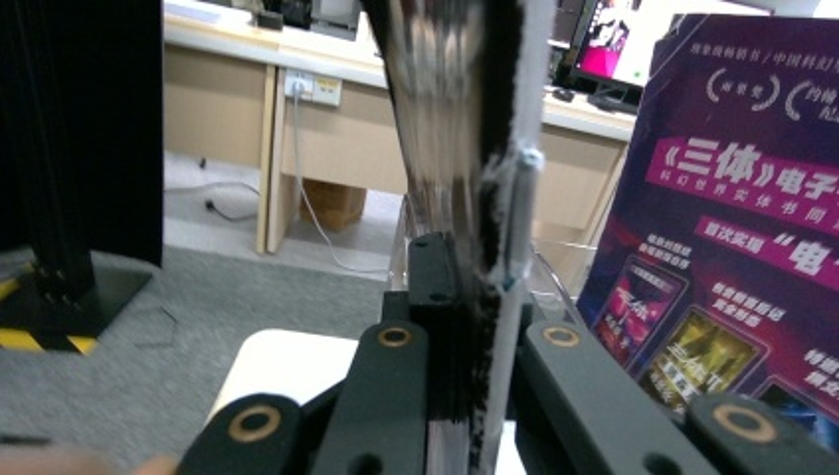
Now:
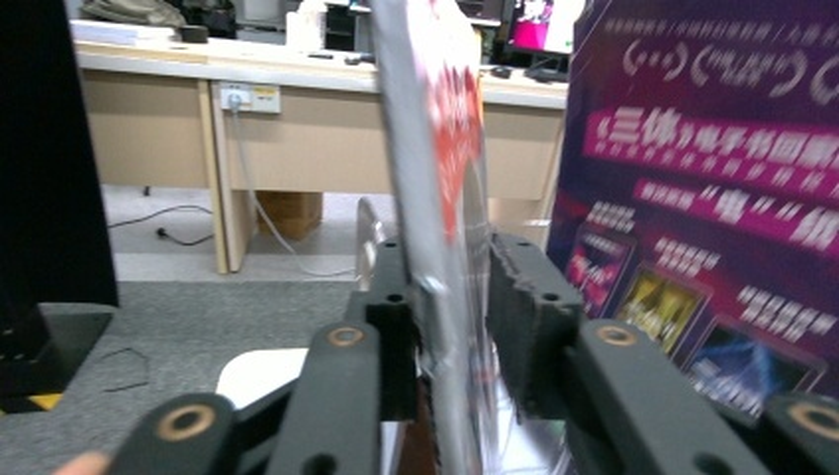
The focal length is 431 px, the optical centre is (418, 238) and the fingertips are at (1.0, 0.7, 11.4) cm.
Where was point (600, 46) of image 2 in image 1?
[681, 70]
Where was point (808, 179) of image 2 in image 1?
out of view
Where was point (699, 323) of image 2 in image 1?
[751, 380]
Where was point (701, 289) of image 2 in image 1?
[759, 343]
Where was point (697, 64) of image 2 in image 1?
[790, 99]
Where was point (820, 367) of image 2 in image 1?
out of view
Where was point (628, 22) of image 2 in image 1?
[717, 47]
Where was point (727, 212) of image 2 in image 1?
[804, 262]
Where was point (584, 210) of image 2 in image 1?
[636, 241]
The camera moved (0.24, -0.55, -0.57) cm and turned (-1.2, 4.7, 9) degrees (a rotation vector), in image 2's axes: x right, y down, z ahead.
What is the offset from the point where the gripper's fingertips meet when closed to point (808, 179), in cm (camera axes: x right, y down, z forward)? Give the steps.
Same point in image 1: out of view, so can't triangulate
Depth by eye ≈ 15.6 cm
Right of the camera ≈ 14.3 cm
Down from the camera ≈ -2.2 cm
Offset = (right, down, depth) - fingertips = (14.3, -2.2, 15.6) - (1.0, 0.7, 11.4) = (13.3, -2.9, 4.2) cm
Would the fingertips close on that exact spot? no
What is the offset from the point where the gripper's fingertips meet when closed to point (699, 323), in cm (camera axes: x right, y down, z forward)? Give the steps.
Same point in image 1: (751, 380)
Lens distortion: small, but the parallax is too slight for a reliable depth
Depth by eye ≈ 19.2 cm
Right of the camera ≈ 12.7 cm
Down from the camera ≈ 3.9 cm
Offset = (right, down, depth) - fingertips = (12.7, 3.9, 19.2) - (1.0, 0.7, 11.4) = (11.7, 3.2, 7.8) cm
Would the fingertips close on that exact spot? no
